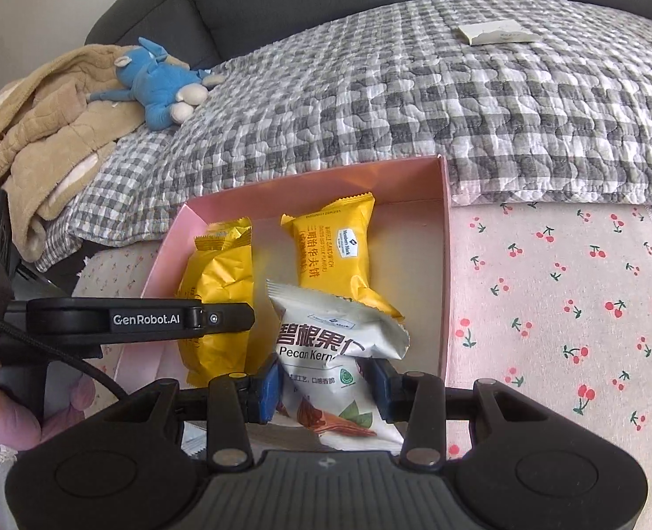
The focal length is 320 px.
Input: Give me the depth of the point at (291, 301).
Output: 13 centimetres
Input: From where the camera stands, is the point at (456, 428) or the point at (264, 402) closer?
Output: the point at (264, 402)
Input: Find the distance between the point at (295, 5) and the camera.
Output: 53 centimetres
Input: Estimate how far from the lens the point at (554, 390) is.
Output: 15 centimetres
Input: From the camera's point of view, is the point at (167, 88) or the point at (323, 375) farther away?
Output: the point at (167, 88)
Input: Taking depth into account, what's the distance between the point at (291, 301) and the point at (264, 402)?
Output: 5 centimetres
Input: Not the pixel distance, the real one: how far is the point at (295, 5) from the point at (323, 375)?
Output: 72 centimetres
